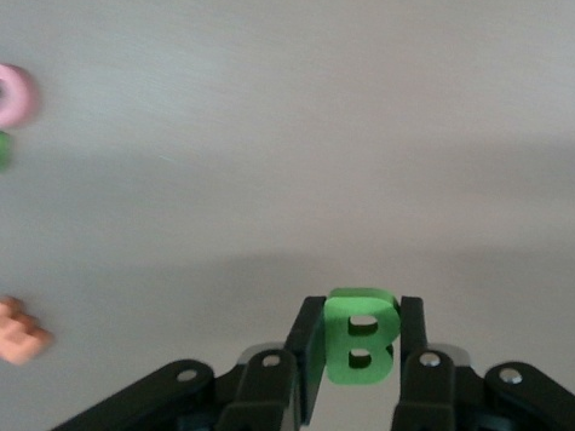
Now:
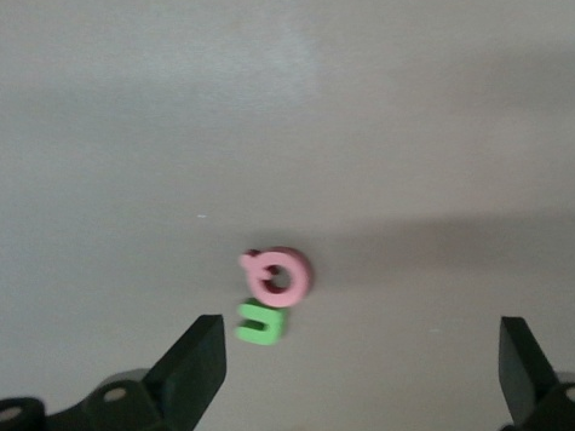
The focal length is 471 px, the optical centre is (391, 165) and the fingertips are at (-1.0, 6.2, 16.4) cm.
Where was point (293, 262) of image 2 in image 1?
[13, 77]
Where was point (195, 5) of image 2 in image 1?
out of view
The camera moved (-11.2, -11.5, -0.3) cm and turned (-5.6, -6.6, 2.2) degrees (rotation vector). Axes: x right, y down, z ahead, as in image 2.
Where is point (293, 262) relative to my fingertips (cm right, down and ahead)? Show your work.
In image 1: (13, 77)
Lens distortion: small
Without the rotation = (13, 77) rotated by (5.6, 6.6, -2.2) degrees = (85, 50)
Disparity in y = 50 - 262 = -212 px
Pixels from centre = 50 - 165 = -115 px
Depth = (focal length * move down - pixels from centre * move ahead) / disparity = (471 * (-11.5) - (-115) * (-0.3)) / (-212) = (-5416.5 - 34.5) / (-212) = -5451 / (-212) = 25.7 cm
Right of the camera = (x - centre x) * depth / focal length = (293 - 391) * 25.7 / 471 = -5.3 cm
Down from the camera = (y - centre y) * depth / focal length = (262 - 165) * 25.7 / 471 = 5.3 cm
From the fingertips = (right, down, depth) - fingertips = (-5.3, 5.3, 25.7) - (-1.0, 6.2, 16.4) = (-4.3, -0.9, 9.3) cm
Would closing now pinch that exact spot? no
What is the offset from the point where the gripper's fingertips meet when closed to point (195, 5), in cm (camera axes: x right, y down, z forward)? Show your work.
In image 1: out of view, so can't triangulate
Depth by eye ~ 23.8 cm
Right of the camera = (x - centre x) * depth / focal length = (195 - 391) * 23.8 / 471 = -9.9 cm
Down from the camera = (y - centre y) * depth / focal length = (5 - 165) * 23.8 / 471 = -8.1 cm
From the fingertips = (right, down, depth) - fingertips = (-9.9, -8.1, 23.8) - (-1.0, 6.2, 16.4) = (-8.9, -14.3, 7.4) cm
Would closing now pinch that exact spot? no
